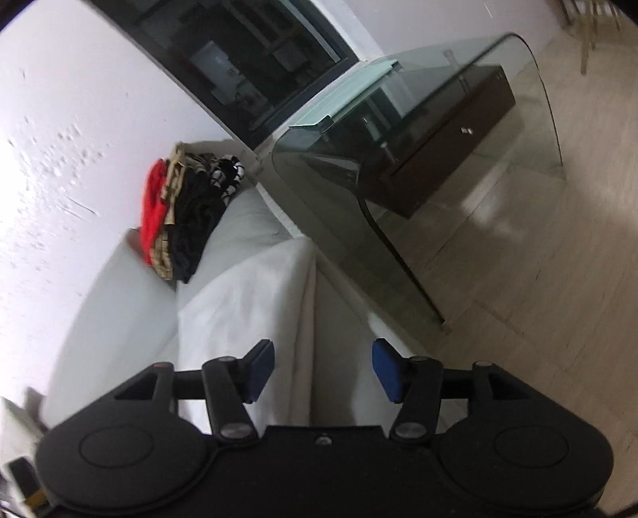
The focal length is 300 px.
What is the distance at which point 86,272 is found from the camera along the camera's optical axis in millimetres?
625

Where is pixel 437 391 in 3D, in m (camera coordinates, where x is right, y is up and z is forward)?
(0.031, -0.032, 0.073)

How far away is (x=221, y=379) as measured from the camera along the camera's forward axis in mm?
79

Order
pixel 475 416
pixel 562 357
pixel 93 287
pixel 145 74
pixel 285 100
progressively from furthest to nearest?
pixel 285 100 → pixel 93 287 → pixel 145 74 → pixel 562 357 → pixel 475 416

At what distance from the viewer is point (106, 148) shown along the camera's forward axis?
0.526 metres

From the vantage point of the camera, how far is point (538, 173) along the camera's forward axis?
62.4cm

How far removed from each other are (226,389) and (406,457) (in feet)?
0.163

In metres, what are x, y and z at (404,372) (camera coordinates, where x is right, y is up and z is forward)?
(0.026, -0.031, 0.090)

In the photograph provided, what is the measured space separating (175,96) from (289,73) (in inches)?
14.08

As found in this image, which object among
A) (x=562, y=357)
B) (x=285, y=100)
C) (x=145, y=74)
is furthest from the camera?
(x=285, y=100)

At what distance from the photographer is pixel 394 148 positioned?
0.392 metres

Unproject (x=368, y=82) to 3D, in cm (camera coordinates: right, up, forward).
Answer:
(9.0, 40.4, 51.9)

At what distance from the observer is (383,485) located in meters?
0.042

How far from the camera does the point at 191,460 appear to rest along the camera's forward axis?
0.143ft

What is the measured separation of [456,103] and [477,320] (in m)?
0.423

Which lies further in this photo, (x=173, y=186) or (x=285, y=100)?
(x=285, y=100)

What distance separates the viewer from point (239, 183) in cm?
50.4

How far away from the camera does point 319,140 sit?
1.708 feet

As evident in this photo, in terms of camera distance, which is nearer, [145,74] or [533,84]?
[145,74]

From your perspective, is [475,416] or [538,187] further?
[538,187]

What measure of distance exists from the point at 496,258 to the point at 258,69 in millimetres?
811

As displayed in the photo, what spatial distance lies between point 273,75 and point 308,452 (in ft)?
3.023

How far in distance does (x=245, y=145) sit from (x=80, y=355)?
2.409 feet
